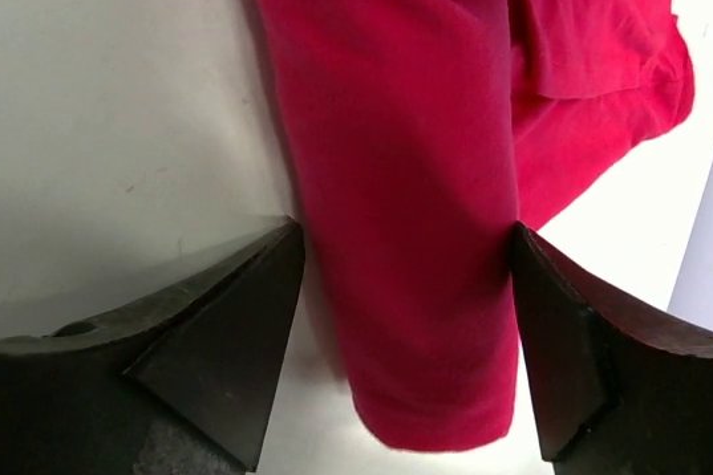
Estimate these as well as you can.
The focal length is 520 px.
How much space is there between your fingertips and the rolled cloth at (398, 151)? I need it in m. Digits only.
0.036
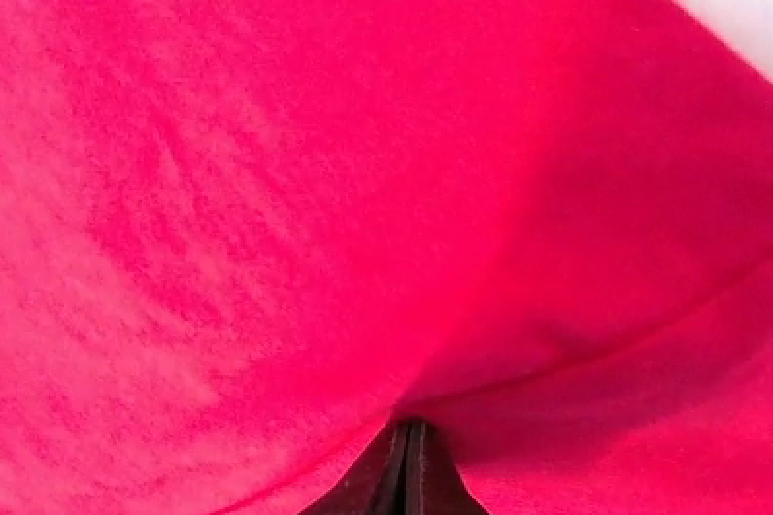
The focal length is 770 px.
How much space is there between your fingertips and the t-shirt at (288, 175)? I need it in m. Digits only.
0.055
